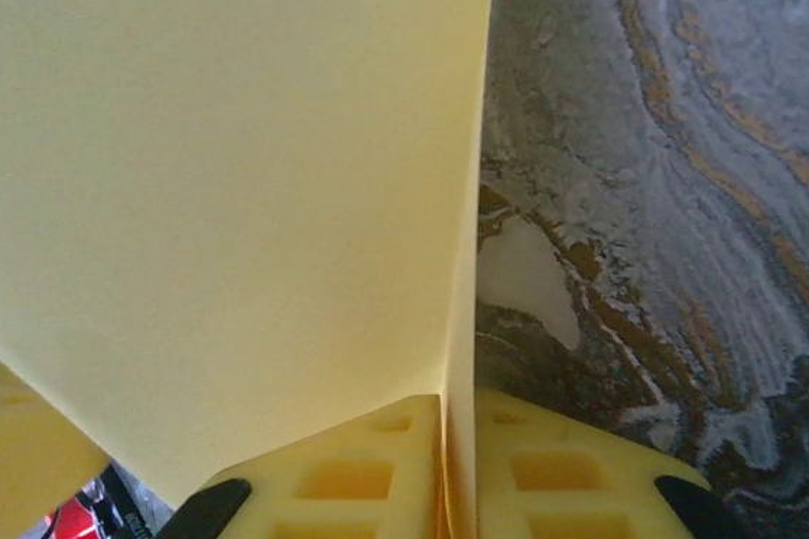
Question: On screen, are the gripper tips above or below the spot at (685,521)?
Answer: In the picture, the gripper tips are above the spot at (685,521).

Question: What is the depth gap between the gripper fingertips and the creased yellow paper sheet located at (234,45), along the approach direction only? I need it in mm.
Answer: Depth-wise, along the approach, the creased yellow paper sheet located at (234,45) lies in front of the fingers by 41 millimeters.

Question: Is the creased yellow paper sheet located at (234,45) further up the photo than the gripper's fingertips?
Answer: Yes.

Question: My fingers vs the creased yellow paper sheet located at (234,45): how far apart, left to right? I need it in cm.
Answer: Seen from the wrist camera, the creased yellow paper sheet located at (234,45) is offset from the fingertips by 4.1 centimeters left.

